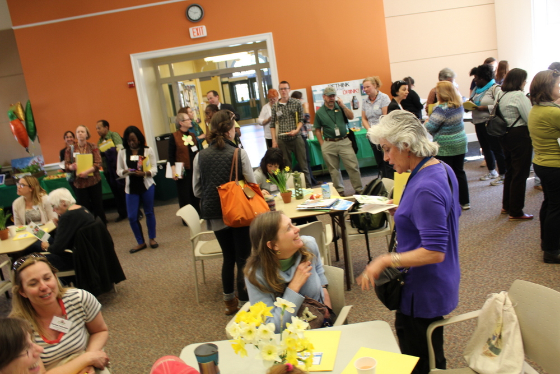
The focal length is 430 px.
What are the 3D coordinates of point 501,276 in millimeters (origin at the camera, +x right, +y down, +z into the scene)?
(1745, 702, 3387)

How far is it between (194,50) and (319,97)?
257 cm

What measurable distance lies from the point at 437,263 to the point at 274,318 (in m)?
0.72

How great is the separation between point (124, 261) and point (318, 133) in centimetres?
299

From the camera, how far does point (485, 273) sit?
11.4 ft

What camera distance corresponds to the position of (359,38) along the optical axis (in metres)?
8.14

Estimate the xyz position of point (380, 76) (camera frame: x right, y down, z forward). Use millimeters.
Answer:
(1930, -2118, 8250)

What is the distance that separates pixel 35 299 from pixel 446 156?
13.3 feet

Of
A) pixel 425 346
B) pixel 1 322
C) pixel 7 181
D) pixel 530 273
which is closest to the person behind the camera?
pixel 1 322

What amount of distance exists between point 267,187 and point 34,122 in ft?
21.5

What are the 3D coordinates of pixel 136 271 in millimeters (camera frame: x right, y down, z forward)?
(-1578, 932, 4738)

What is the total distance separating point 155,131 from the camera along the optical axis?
29.7ft

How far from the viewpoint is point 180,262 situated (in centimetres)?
484

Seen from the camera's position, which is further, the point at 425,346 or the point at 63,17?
the point at 63,17

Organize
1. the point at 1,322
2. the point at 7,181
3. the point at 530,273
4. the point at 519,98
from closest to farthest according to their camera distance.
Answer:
the point at 1,322
the point at 530,273
the point at 519,98
the point at 7,181

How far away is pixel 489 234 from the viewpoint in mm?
4266

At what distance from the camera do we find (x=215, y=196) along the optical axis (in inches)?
125

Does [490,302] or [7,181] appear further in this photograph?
[7,181]

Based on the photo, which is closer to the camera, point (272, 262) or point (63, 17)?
point (272, 262)

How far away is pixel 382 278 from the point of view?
1.73 metres

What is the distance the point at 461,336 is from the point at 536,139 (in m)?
1.73

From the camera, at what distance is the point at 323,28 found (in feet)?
26.6

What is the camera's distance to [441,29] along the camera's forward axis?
8.79 metres
